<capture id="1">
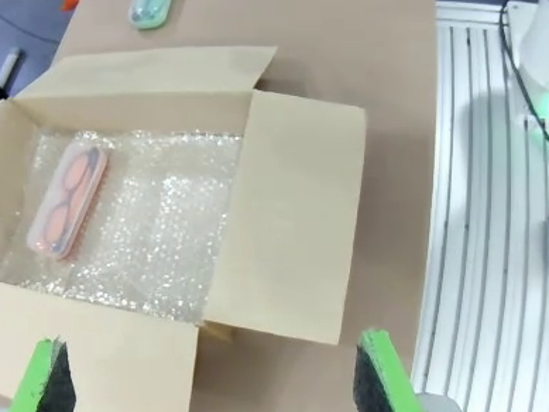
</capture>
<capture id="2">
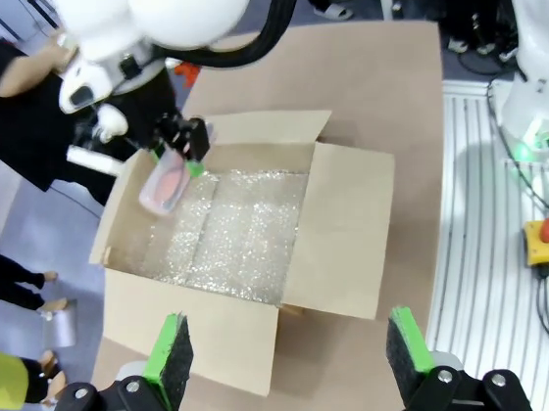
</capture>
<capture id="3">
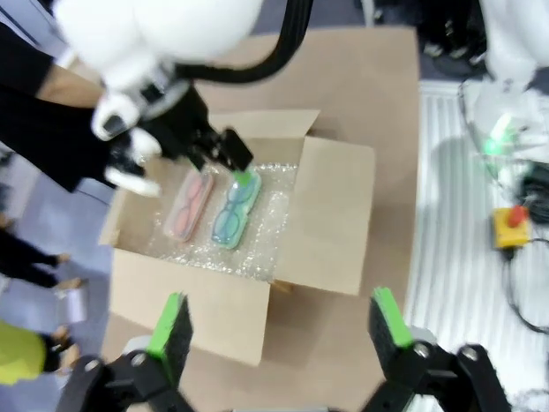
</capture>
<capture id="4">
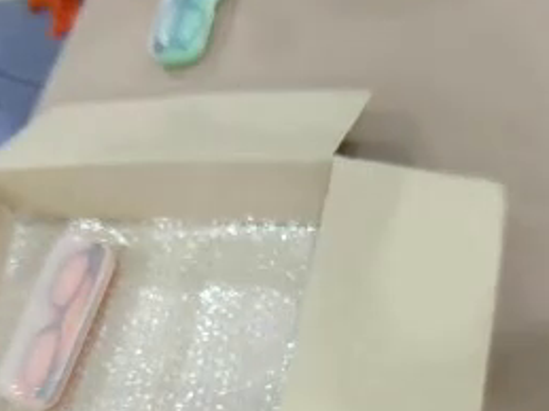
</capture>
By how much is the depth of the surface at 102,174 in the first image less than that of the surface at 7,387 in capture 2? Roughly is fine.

54 centimetres.

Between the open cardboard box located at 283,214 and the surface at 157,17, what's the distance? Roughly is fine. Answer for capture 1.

Around 44 centimetres.

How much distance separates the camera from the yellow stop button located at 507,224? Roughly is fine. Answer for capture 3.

Around 53 centimetres.

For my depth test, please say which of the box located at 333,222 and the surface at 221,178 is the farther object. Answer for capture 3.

The surface at 221,178.

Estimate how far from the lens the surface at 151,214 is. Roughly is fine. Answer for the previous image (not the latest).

Around 68 centimetres.

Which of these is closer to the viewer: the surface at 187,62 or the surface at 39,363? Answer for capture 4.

The surface at 39,363.

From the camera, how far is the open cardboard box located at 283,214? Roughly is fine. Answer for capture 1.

Around 48 centimetres.

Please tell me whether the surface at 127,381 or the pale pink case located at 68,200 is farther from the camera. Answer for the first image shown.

The pale pink case located at 68,200.

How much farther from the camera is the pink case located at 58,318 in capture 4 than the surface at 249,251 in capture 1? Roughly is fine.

18 centimetres.

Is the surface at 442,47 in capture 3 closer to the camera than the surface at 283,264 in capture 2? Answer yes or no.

No.

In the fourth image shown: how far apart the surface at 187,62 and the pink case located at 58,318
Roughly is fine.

Around 30 centimetres.

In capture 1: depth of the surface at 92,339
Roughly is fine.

Around 47 centimetres.

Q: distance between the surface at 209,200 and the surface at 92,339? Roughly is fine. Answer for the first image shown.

Around 21 centimetres.

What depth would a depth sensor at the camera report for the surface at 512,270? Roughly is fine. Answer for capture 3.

Around 54 centimetres.

